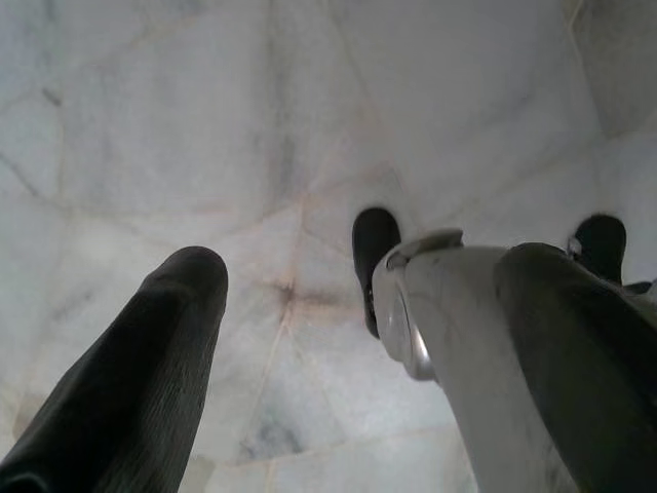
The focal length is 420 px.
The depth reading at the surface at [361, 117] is 57.0 centimeters.
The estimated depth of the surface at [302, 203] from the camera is 59.0 centimeters.
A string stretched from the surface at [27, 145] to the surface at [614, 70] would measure 82.0 centimeters.
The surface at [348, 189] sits 58.4 centimeters from the camera.
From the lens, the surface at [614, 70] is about 55.3 centimeters away.
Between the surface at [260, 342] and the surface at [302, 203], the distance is 21.4 centimeters.
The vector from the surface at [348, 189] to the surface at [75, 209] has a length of 40.0 centimeters.
